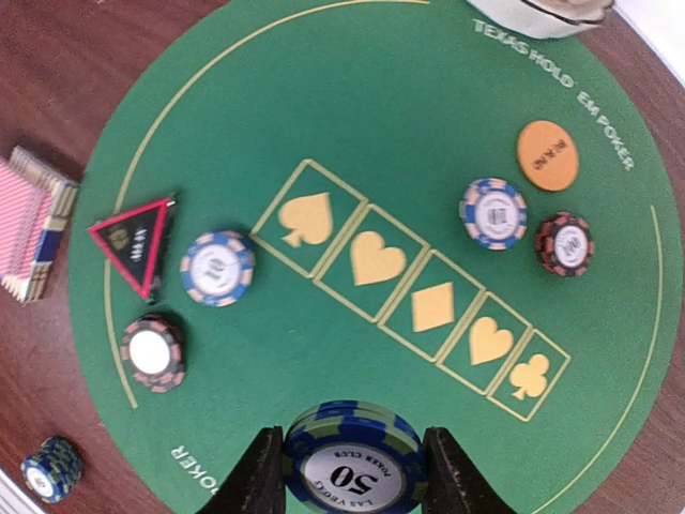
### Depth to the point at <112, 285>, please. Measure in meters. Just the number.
0.198

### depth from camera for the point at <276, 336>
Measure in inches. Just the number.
8.1

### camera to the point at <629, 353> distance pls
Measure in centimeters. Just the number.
22.4

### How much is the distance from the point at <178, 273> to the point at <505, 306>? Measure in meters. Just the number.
0.203

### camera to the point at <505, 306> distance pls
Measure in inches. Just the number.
8.5

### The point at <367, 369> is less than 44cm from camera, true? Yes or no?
yes

